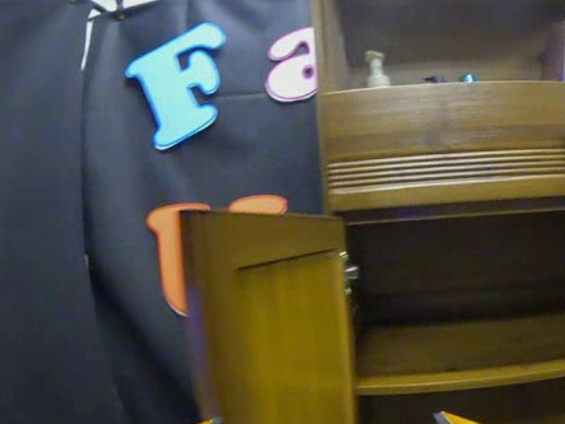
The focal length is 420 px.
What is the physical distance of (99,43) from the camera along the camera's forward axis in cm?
92.1

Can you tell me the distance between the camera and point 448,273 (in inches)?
25.94

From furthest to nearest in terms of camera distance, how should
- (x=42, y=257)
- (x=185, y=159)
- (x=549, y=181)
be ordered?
(x=185, y=159) → (x=42, y=257) → (x=549, y=181)

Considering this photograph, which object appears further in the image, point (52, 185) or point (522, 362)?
point (52, 185)

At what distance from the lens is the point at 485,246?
0.648 m

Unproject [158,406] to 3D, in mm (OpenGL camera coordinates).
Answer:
(-313, -516, -842)

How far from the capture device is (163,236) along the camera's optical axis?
0.864 m

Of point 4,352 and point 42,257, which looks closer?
point 4,352

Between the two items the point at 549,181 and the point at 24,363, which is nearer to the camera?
the point at 549,181

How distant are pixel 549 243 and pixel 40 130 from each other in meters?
1.034

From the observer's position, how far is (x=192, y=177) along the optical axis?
2.868ft

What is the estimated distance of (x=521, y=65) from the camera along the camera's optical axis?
70.0 centimetres

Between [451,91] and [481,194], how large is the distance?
130mm

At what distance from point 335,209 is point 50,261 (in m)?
0.615

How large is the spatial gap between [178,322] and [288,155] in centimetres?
47.0

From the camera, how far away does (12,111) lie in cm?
67.5

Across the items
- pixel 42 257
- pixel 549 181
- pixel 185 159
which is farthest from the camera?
pixel 185 159

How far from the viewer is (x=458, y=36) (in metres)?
0.715

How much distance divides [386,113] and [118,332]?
2.591ft

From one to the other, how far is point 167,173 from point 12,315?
18.66 inches

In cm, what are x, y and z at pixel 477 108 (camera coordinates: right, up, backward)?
(20.0, 12.7, -37.9)

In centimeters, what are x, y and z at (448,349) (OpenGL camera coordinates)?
(21.8, -20.6, -47.8)

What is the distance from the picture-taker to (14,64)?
0.677 metres
